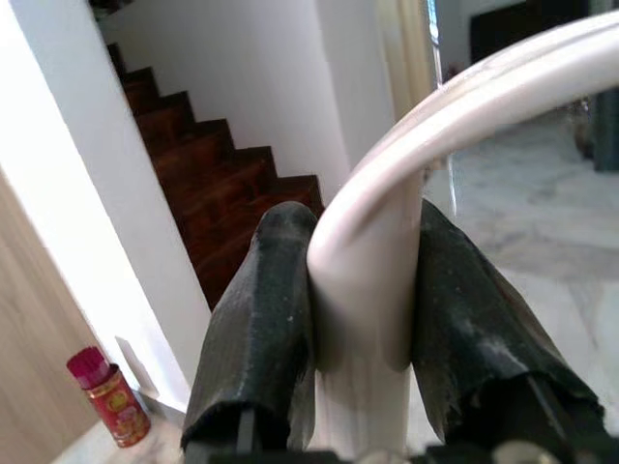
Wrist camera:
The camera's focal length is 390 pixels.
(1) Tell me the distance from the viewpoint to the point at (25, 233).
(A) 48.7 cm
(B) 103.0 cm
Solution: (B) 103.0 cm
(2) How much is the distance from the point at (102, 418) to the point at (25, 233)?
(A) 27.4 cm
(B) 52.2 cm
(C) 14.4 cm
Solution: (B) 52.2 cm
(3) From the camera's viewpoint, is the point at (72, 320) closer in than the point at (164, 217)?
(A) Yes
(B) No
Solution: (B) No
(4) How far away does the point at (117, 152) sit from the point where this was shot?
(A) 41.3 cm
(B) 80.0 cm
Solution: (B) 80.0 cm
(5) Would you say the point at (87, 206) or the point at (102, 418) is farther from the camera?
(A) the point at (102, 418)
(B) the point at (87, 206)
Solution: (A) the point at (102, 418)
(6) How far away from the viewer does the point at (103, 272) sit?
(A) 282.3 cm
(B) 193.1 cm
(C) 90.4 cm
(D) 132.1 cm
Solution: (C) 90.4 cm
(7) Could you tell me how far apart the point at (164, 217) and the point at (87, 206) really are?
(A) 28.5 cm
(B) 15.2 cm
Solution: (B) 15.2 cm
